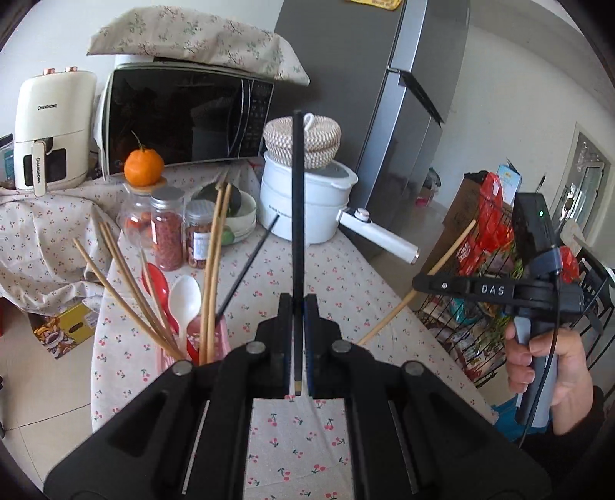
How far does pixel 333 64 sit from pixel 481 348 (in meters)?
0.88

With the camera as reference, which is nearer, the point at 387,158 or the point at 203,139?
the point at 203,139

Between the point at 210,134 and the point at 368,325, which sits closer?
the point at 368,325

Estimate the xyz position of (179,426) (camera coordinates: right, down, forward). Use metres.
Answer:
(-0.032, 0.051, 0.044)

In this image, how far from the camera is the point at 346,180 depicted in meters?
0.50

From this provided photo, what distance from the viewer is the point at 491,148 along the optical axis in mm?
1845

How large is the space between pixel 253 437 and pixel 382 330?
297 mm

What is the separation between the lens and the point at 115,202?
0.45 m

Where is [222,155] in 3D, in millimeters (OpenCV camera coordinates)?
(-208, -239, 608)

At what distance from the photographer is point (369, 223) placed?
525mm

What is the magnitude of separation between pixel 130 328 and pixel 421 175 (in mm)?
1352

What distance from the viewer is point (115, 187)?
431mm

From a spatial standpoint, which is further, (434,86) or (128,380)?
(434,86)

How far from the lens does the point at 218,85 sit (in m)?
0.46

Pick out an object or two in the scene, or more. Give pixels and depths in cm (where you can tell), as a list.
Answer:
- air fryer (50, 127)
- wire rack (480, 308)
- black chopstick (296, 200)
- microwave (185, 119): 46.4 cm
- white spoon (185, 300): 21.8 cm
- red spoon (156, 287): 20.9 cm

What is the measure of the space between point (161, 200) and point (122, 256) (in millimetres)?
181

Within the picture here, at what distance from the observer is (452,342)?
1.405 ft

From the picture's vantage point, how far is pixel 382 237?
50.8 centimetres
